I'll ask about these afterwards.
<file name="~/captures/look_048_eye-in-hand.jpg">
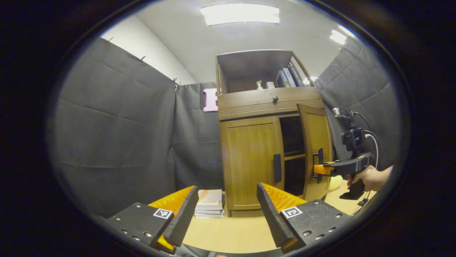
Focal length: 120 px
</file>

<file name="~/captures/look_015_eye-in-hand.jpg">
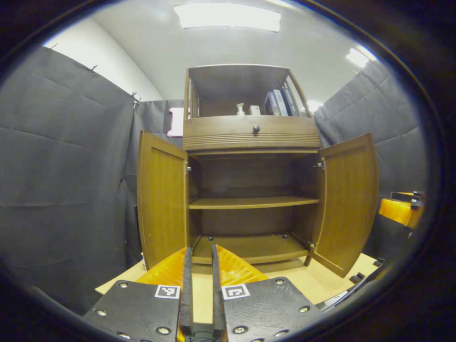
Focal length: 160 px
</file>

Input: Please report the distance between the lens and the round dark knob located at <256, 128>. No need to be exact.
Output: ~597 millimeters
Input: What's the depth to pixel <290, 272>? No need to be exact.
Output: ~522 millimeters
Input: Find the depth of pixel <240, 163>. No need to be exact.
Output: ~955 millimeters
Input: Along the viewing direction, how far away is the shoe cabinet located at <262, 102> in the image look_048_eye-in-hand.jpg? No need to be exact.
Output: ~325 millimeters
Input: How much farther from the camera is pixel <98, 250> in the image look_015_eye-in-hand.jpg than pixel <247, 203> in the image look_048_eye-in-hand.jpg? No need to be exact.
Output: 290 millimeters
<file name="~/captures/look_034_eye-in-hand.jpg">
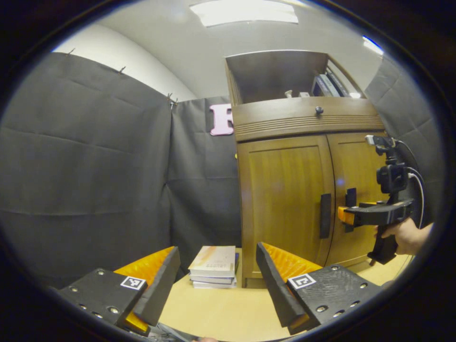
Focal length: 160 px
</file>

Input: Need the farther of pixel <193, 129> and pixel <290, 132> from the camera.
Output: pixel <193, 129>
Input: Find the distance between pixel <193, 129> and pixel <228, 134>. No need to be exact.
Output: ~171 millimeters
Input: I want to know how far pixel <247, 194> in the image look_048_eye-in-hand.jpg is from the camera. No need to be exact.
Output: ~303 millimeters
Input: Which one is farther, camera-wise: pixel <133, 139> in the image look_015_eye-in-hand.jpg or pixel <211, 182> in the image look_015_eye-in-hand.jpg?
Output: pixel <133, 139> in the image look_015_eye-in-hand.jpg
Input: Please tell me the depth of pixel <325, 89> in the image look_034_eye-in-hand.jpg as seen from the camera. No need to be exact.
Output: ~273 millimeters
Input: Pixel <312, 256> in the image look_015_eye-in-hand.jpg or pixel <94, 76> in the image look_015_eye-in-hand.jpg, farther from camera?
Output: pixel <94, 76> in the image look_015_eye-in-hand.jpg
